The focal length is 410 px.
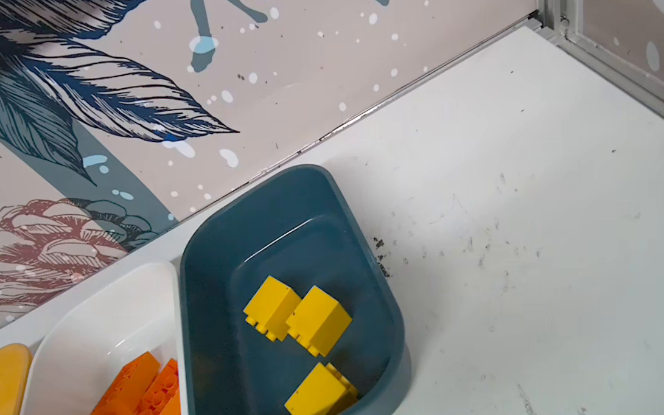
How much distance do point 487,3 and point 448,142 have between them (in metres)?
0.205

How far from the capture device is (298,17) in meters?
0.494

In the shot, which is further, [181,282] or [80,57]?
[80,57]

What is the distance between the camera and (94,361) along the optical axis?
439mm

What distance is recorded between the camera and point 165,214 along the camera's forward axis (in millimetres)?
595

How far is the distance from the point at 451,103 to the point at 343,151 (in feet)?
0.446

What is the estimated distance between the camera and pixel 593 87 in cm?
39.7

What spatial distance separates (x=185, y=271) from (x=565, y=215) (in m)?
0.336

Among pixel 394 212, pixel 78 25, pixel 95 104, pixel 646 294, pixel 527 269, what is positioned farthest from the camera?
pixel 95 104

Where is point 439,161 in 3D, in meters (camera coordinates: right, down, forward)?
(0.113, -0.043, 0.427)

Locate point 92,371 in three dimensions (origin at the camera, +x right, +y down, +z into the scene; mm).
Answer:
(-248, 162, 434)

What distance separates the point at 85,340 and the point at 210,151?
0.253m

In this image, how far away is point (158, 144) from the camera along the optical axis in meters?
0.543

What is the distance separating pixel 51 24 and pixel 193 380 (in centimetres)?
37.0

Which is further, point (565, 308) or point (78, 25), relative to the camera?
point (78, 25)

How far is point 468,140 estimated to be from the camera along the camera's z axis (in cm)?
42.6

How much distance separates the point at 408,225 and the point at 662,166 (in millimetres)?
213

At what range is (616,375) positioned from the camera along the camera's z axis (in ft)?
0.795

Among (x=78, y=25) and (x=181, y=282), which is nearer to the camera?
(x=181, y=282)

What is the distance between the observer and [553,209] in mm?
334

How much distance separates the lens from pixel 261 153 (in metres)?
0.575

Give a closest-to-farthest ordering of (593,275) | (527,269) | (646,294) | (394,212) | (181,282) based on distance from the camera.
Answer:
(646,294), (593,275), (527,269), (181,282), (394,212)

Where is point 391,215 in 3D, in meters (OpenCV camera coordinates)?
(0.061, 0.009, 0.409)
